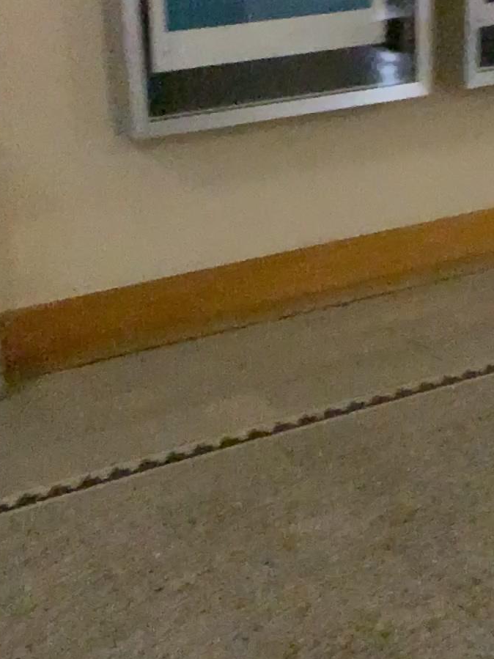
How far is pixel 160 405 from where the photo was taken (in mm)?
3439

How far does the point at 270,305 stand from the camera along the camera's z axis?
13.2 ft

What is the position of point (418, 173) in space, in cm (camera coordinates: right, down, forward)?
(62, -56, 418)

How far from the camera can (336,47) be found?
3.79m

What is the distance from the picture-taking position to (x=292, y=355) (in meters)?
3.73

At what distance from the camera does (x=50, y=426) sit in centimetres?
334

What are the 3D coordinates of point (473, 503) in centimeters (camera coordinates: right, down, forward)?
(54, 41, 283)

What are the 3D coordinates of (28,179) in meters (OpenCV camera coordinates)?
(-0.67, -0.46, 3.52)

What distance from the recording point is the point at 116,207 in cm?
369

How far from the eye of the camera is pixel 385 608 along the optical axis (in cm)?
246

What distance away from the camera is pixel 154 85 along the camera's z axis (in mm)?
3550

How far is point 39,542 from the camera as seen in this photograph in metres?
2.78
